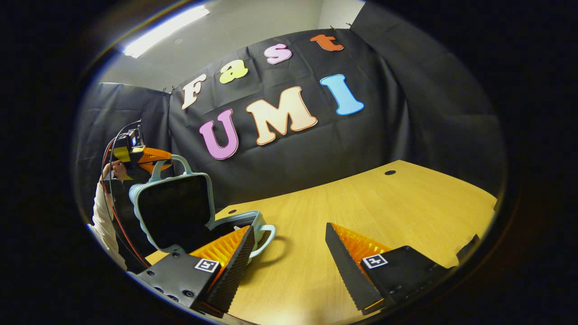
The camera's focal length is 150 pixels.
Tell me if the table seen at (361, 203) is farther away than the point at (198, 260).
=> Yes
